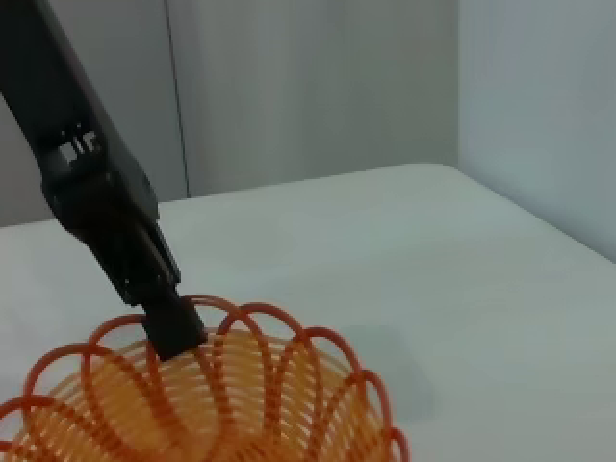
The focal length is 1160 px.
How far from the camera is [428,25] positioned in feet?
3.31

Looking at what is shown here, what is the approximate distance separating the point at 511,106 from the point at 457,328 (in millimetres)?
229

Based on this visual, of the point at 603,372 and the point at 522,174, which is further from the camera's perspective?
the point at 522,174

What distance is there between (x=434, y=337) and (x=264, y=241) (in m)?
0.17

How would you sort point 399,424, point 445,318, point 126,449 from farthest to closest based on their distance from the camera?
point 445,318 > point 399,424 > point 126,449

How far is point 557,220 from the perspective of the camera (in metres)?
0.79

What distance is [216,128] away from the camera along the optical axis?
62.95 inches

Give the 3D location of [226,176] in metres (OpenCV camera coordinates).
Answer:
(-0.111, -0.074, 1.602)

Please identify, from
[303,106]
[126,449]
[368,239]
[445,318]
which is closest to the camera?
[126,449]

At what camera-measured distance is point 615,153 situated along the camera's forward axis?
2.331 feet

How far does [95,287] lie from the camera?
2.320 feet

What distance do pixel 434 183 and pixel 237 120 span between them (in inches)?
26.41

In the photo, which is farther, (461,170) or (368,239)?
(461,170)

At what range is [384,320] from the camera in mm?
657

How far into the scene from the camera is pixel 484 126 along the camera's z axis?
85.8cm

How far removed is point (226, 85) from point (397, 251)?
0.81m

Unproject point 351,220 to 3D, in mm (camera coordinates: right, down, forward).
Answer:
(30, -7, 806)

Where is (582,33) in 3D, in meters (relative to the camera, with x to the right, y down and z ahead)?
(0.170, -0.122, 0.722)

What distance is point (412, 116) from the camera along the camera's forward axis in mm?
1063

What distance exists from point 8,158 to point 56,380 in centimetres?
105.1

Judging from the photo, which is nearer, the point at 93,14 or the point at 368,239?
the point at 368,239

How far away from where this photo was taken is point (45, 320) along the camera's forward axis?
2.186 ft

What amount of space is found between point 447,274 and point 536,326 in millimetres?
84
